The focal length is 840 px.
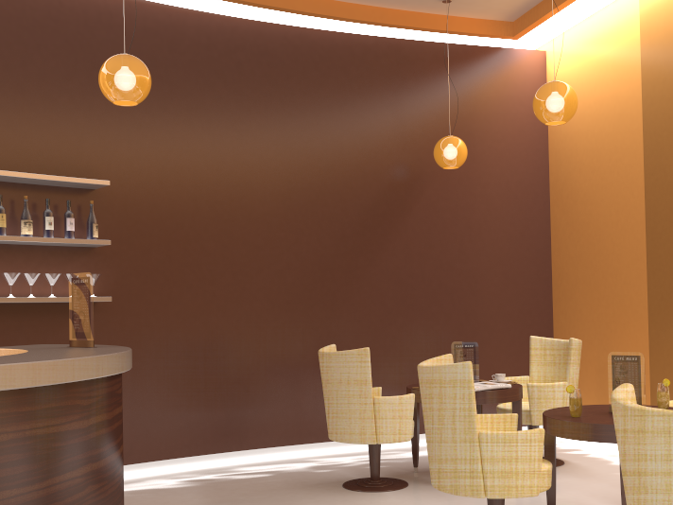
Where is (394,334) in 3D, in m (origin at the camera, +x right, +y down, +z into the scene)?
(0.54, 0.76, 7.71)

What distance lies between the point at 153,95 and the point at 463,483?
4.25 metres

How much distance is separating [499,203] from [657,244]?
183 cm

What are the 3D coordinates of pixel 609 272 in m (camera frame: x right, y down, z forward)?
(2.39, 0.18, 7.29)

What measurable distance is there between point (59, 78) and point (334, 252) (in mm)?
2691

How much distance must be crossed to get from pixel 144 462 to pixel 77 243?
187cm

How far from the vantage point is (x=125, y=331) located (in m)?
6.58

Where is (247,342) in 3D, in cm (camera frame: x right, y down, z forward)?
(-76, 77, 714)

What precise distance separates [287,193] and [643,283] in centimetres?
310

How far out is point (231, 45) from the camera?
726 centimetres

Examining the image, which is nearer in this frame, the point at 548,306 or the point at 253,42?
the point at 253,42

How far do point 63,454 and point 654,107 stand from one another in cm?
528

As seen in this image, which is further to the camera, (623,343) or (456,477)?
(623,343)

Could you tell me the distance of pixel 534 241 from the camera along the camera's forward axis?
26.9 ft

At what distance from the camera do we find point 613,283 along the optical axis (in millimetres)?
7222

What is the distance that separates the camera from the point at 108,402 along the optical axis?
12.9ft

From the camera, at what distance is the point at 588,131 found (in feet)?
25.1

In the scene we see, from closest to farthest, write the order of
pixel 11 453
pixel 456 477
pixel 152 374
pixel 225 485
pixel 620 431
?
pixel 620 431 < pixel 11 453 < pixel 456 477 < pixel 225 485 < pixel 152 374

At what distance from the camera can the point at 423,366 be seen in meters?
4.24

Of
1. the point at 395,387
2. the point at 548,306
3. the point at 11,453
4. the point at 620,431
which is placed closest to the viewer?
the point at 620,431

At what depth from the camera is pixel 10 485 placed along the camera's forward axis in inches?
128

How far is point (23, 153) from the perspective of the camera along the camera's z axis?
20.2ft

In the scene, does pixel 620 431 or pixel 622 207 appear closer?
pixel 620 431
